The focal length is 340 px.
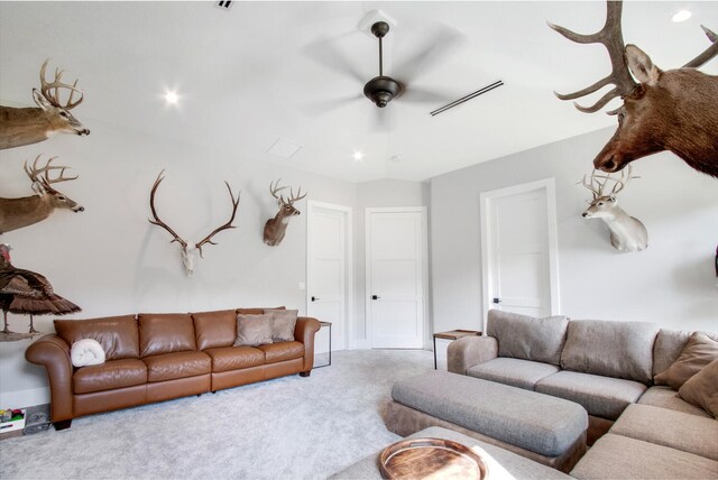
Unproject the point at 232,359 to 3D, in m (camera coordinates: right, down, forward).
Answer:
(-1.29, 1.23, 3.52)

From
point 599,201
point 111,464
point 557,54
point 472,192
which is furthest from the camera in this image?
point 472,192

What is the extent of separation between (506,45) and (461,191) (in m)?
2.56

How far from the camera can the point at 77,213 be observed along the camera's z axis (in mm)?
3498

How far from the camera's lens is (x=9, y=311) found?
2.59 m

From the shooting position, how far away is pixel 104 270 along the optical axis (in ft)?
11.8

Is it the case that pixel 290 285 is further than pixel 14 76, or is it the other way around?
pixel 290 285

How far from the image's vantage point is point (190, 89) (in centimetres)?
327

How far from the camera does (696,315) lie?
9.98 ft

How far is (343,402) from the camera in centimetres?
327

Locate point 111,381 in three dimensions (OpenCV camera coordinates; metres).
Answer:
(-2.08, 1.20, 2.89)

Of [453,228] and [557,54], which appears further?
[453,228]

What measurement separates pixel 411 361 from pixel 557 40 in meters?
3.97

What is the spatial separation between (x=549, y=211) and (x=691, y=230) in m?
1.25

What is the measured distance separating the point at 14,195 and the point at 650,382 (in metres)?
5.61

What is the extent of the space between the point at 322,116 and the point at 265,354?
272cm

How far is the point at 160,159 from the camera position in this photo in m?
4.04

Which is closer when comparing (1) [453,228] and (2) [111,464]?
(2) [111,464]

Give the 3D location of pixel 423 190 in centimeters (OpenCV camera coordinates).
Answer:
(111, -86, 588)

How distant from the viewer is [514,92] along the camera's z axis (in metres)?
3.28

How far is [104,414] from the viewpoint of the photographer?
2.97 metres

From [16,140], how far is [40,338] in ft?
5.74

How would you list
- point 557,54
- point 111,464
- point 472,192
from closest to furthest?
1. point 111,464
2. point 557,54
3. point 472,192
